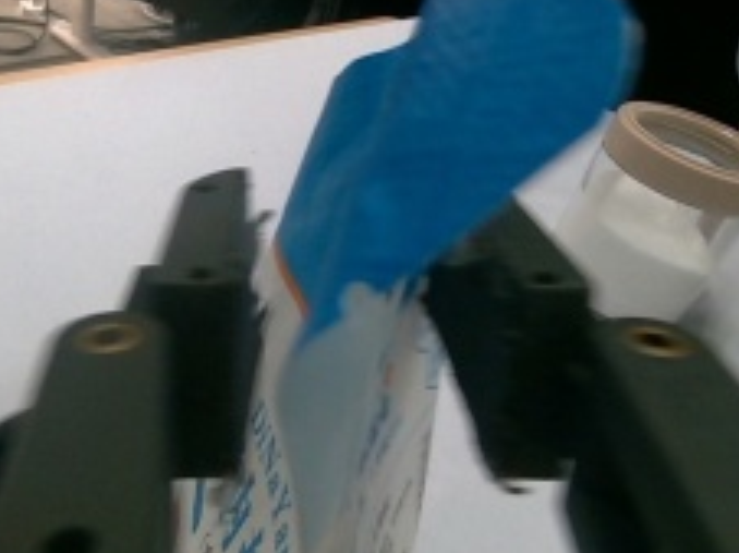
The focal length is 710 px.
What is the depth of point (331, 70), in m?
0.562
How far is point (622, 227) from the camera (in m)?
0.347
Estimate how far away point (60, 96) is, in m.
0.433
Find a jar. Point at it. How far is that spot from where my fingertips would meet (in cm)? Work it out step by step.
Where the fingertips would meet: at (356, 260), depth ≈ 11.2 cm
Jar: at (681, 178), depth ≈ 31.8 cm
Forward = object depth − fingertip depth = 31.8 − 11.2 = 20.6 cm
Right of the fingertips ≈ 16.5 cm
Down from the fingertips ≈ -3.3 cm
Total distance = √(forward² + right² + down²) = √(20.6² + 16.5² + (-3.3)²) = 26.6 cm
